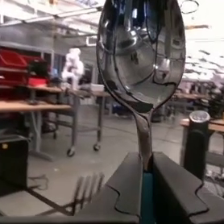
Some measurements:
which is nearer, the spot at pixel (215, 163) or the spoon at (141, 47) spoon at (141, 47)
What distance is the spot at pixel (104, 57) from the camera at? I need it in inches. 4.3
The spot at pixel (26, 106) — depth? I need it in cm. 324.4
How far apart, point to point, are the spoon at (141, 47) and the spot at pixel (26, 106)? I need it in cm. 331.3
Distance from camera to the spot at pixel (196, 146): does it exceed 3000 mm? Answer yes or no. no
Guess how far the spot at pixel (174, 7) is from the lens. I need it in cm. 11.0
